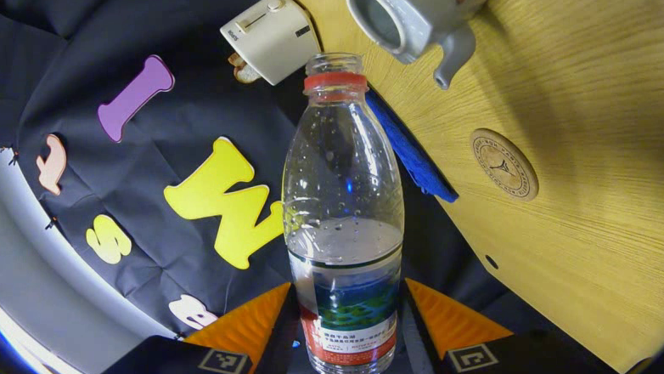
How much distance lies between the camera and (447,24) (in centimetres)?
10.3

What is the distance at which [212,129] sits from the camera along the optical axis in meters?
0.642

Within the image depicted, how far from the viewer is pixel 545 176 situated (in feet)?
0.630

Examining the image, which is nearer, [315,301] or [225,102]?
[315,301]

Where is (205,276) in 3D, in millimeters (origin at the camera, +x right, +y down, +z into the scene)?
(-428, 343, 796)

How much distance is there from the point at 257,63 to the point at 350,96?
16.16 inches

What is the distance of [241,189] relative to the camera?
68.7 cm

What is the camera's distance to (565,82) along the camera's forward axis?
0.344 ft

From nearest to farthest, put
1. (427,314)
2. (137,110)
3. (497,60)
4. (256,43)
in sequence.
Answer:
(427,314)
(497,60)
(256,43)
(137,110)

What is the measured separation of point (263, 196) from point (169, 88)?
42.9 centimetres

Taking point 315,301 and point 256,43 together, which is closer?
point 315,301

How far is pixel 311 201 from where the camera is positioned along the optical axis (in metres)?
0.107

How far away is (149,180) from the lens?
695 millimetres

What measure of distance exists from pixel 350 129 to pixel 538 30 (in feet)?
0.432

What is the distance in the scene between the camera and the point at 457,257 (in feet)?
2.377

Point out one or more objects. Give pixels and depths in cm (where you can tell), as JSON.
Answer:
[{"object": "white teapot", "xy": [412, 2], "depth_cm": 9.4}, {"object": "wooden table", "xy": [598, 116]}, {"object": "round coaster", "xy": [504, 164]}]

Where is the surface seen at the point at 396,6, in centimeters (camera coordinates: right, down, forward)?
(2.9, -9.9, 10.2)

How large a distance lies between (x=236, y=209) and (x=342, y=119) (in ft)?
2.170
